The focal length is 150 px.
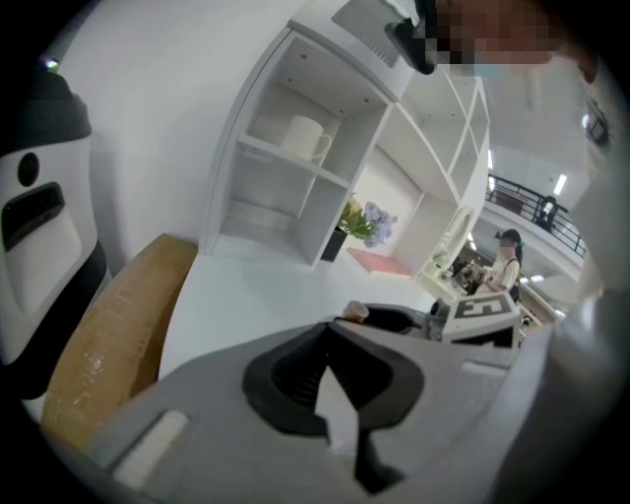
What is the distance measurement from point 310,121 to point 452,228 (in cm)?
178.0

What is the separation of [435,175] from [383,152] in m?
0.272

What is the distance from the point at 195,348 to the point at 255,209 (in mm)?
474

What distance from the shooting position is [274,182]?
0.499m

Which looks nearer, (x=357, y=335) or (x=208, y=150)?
(x=357, y=335)

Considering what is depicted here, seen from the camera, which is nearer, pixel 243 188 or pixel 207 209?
pixel 207 209

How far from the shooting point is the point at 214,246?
318mm

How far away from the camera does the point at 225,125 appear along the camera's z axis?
18.6cm

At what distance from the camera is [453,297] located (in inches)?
40.65

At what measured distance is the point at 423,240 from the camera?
851 mm

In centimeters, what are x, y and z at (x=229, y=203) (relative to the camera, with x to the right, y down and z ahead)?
(-31.7, -16.8, 45.9)

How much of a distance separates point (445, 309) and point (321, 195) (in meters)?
0.442

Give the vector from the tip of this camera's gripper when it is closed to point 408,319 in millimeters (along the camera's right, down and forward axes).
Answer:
(106, 36, 57)

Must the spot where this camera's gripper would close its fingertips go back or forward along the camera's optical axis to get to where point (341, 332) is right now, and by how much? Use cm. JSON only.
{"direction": "back", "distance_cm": 2.1}

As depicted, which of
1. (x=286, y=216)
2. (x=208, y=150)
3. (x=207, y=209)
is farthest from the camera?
(x=286, y=216)

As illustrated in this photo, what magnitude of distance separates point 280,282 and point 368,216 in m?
0.331

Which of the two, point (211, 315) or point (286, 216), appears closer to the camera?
point (211, 315)

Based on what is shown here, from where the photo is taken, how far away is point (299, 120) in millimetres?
272

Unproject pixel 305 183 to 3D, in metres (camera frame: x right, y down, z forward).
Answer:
(-0.058, -0.262, 0.544)

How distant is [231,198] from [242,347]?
0.536 metres

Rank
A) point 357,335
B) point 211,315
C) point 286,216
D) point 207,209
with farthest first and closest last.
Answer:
point 286,216 → point 207,209 → point 211,315 → point 357,335

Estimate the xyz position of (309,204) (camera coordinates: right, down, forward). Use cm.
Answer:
(-4.0, -17.3, 53.1)

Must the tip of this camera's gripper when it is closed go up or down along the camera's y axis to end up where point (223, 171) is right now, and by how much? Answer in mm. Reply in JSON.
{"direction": "up", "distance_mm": 210}

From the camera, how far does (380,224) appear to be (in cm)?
45.3

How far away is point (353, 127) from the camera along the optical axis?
37.8 cm

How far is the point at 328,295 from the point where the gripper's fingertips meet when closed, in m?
0.291

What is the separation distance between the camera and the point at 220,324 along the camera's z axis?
19.1 centimetres
